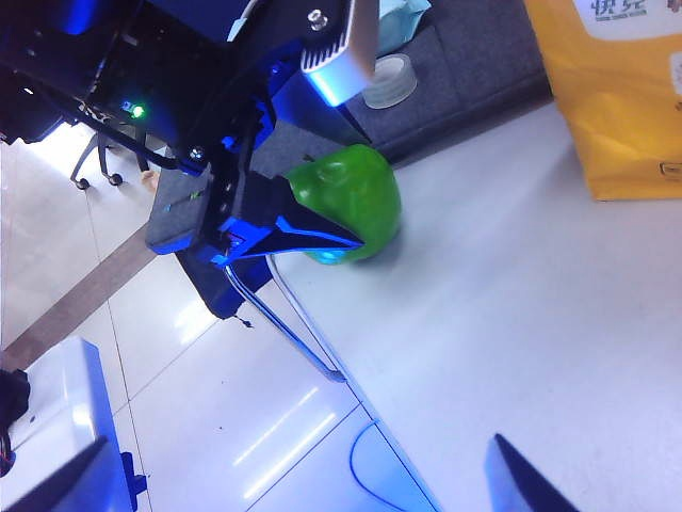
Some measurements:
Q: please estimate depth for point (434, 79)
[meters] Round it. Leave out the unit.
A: 0.39
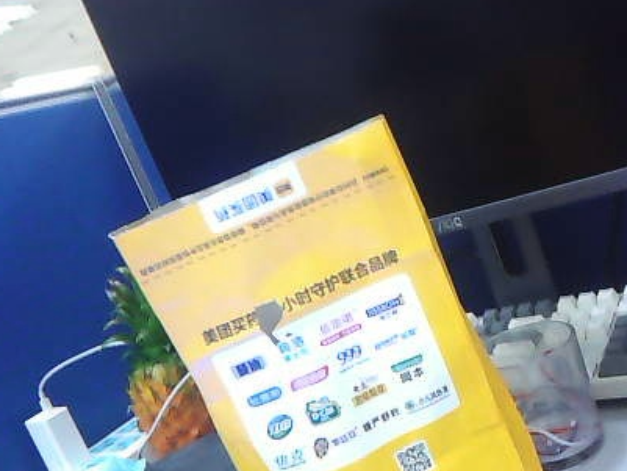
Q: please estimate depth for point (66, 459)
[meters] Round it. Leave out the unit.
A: 0.83
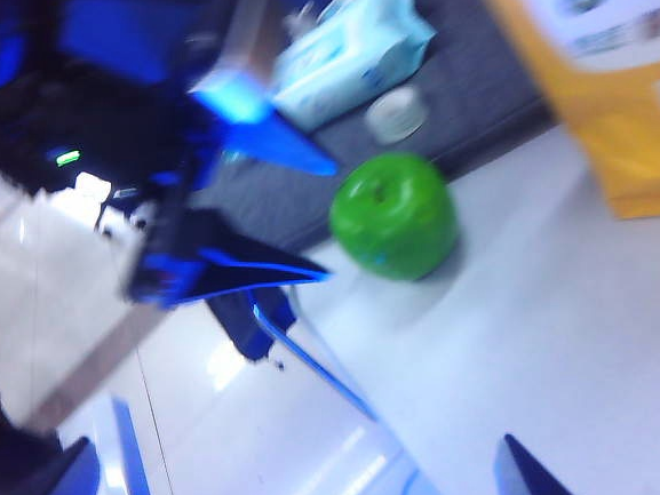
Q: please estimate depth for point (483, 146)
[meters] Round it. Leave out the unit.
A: 0.37
